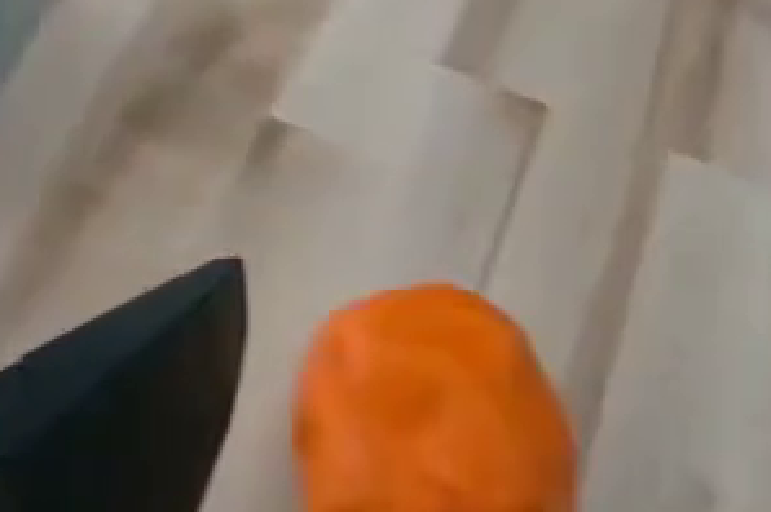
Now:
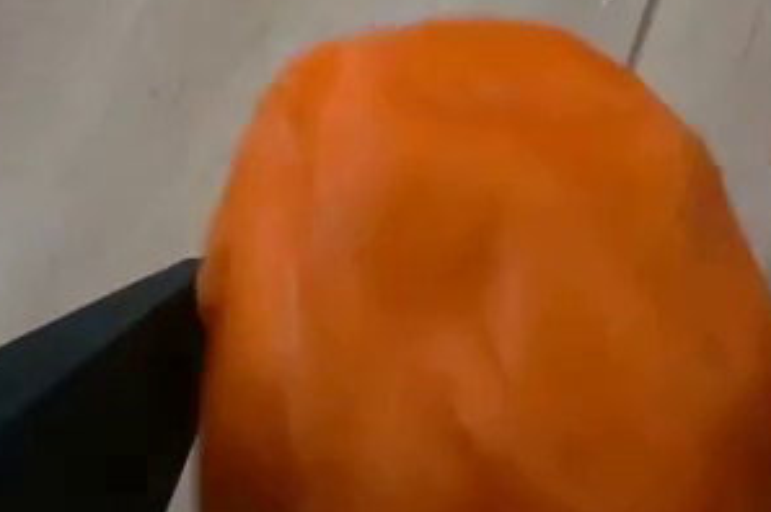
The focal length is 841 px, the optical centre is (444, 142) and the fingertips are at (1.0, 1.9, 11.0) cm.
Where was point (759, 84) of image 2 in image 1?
[560, 292]
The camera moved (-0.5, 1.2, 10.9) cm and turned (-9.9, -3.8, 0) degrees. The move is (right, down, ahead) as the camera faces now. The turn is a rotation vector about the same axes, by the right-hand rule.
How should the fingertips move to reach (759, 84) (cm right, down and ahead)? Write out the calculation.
In image 1: (560, 292)
Lens distortion: small
Corrected for the turn = (560, 292) rotated by (9.9, 3.8, 0) degrees = (615, 146)
Shift in x = 615 - 759 = -144 px
Pixels from centre = 615 - 444 = 171 px
Depth = (focal length * move right - pixels from centre * move ahead) / shift = (841 * (-0.5) - 171 * 10.9) / (-144) = (-420.5 - 1863.9) / (-144) = -2284.4 / (-144) = 15.9 cm
Right of the camera = (x - centre x) * depth / focal length = (759 - 444) * 15.9 / 841 = 6.0 cm
Down from the camera = (y - centre y) * depth / focal length = (84 - 142) * 15.9 / 841 = -1.1 cm
Offset = (right, down, depth) - fingertips = (6.0, -1.1, 15.9) - (1.0, 1.9, 11.0) = (5.0, -3.0, 4.9) cm
Between the fingers? no
